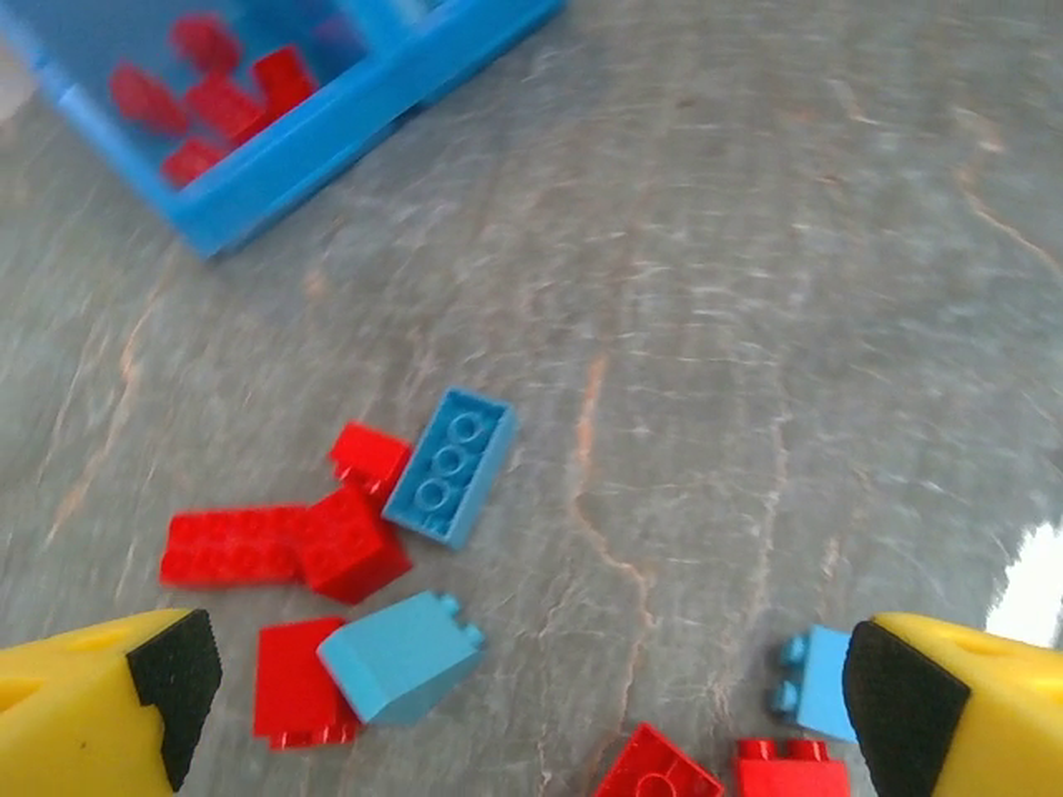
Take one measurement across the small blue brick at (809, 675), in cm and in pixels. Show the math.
Real size ~ 3.1 cm
Opposite edges: (807, 630), (812, 731)
Apparent size = sqrt((812 - 807)**2 + (731 - 630)**2) = 101 px
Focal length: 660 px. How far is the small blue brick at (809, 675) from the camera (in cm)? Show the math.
Distance from the camera = focal length * real size / apparent size = 660 * 3.1 / 101 = 20.3 cm
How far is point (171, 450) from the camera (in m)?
0.33
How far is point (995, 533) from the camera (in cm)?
24.7
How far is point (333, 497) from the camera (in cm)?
25.8
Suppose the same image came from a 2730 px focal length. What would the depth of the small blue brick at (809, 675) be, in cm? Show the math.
Distance from the camera = focal length * real size / apparent size = 2730 * 3.1 / 101 = 83.8 cm
